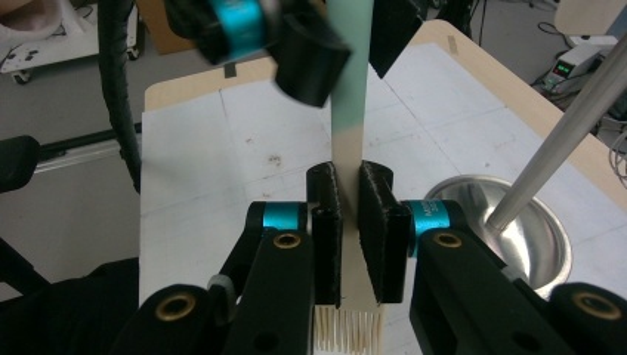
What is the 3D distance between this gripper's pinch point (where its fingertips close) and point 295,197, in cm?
26.2

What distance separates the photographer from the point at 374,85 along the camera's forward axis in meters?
0.496

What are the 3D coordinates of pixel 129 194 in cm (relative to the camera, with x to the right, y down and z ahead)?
(-67.0, 6.4, 116.5)

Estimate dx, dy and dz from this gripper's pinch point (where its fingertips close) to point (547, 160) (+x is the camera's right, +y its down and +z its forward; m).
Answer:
(0.164, -0.019, 0.123)

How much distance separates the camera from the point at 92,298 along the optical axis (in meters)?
0.427

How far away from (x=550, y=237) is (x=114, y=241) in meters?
1.164

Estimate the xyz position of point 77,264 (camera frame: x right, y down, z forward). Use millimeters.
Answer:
(-748, 277, 1011)

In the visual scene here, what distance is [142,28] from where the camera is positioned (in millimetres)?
1927

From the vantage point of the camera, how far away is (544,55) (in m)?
1.609

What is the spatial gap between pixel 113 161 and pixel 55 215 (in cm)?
26.7

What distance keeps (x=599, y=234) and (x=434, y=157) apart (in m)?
0.180

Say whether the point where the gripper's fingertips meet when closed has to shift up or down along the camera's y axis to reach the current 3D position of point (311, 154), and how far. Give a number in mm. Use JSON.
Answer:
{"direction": "up", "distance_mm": 35}

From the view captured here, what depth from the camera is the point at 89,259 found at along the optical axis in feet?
3.339

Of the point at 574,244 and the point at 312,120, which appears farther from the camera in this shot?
the point at 312,120

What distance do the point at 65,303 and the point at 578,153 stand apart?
697 mm

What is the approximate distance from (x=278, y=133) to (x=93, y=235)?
38.12 inches

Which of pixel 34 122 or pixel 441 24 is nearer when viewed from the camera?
pixel 441 24

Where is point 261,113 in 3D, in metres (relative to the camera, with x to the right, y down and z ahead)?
(-0.077, -0.093, 0.469)

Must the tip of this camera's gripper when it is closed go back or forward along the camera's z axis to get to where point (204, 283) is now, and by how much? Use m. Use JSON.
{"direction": "forward", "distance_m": 0.204}

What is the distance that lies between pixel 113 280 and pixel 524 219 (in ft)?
1.689

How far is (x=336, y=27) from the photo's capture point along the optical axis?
9.3 cm

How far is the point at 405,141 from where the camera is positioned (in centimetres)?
42.0

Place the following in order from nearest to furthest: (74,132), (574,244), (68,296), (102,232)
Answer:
1. (574,244)
2. (68,296)
3. (102,232)
4. (74,132)

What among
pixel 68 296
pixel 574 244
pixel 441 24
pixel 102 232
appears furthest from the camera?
pixel 102 232

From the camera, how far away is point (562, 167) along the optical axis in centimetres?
38.1

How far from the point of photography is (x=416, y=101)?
468 mm

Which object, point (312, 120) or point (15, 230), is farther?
point (15, 230)
